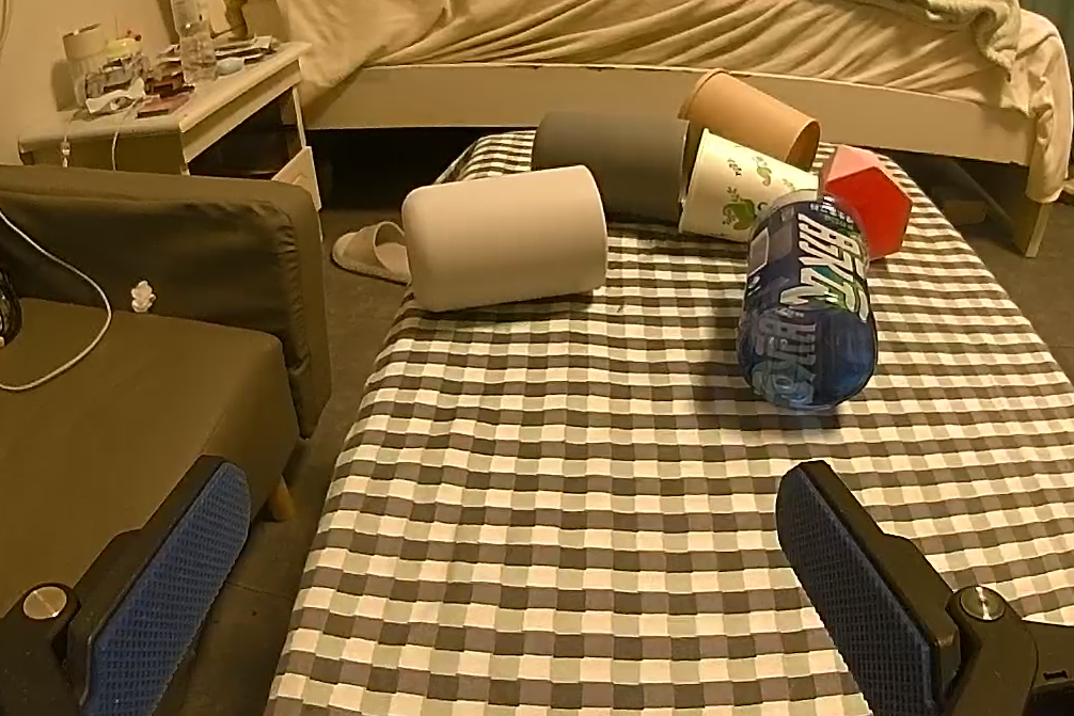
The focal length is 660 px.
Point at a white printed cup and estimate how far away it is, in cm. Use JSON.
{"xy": [733, 190], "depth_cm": 38.0}
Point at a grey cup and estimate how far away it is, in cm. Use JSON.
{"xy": [611, 163], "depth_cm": 41.4}
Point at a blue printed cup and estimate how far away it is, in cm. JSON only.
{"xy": [805, 320], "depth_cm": 25.6}
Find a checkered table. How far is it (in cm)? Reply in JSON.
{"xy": [589, 563], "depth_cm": 22.5}
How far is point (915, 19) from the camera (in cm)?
110.8
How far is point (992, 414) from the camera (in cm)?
26.6
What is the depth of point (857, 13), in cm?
113.2
